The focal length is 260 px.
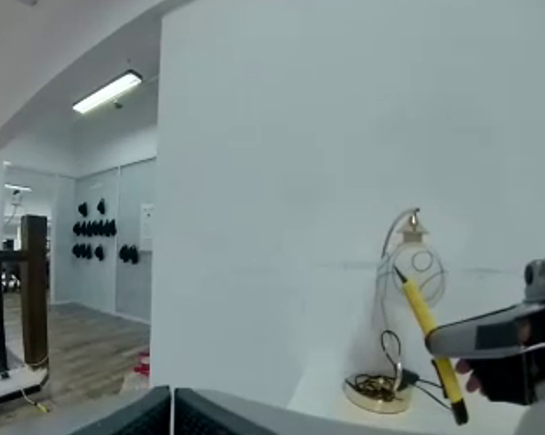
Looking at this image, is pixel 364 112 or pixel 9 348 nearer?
pixel 364 112

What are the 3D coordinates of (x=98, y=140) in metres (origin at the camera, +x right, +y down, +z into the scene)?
(-2.821, -1.446, 3.774)

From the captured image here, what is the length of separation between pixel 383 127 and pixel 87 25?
1.669 metres

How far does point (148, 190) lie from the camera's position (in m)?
3.436

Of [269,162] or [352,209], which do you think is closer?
[352,209]

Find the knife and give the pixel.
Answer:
(448, 378)

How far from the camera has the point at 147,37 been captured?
115.7 cm

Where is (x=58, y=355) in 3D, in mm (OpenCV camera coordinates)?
(-1920, 1302, 1675)

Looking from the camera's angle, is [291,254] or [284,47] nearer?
[291,254]

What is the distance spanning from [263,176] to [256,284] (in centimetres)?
32.0

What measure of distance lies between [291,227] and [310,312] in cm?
24.1

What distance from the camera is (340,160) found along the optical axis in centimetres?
75.6

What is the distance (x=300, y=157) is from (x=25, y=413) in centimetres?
201.0

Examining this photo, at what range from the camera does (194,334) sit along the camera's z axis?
80.2 centimetres

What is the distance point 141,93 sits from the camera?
357.2 cm

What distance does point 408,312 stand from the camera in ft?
2.174

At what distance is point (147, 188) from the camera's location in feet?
11.324

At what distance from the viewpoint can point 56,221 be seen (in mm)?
3504
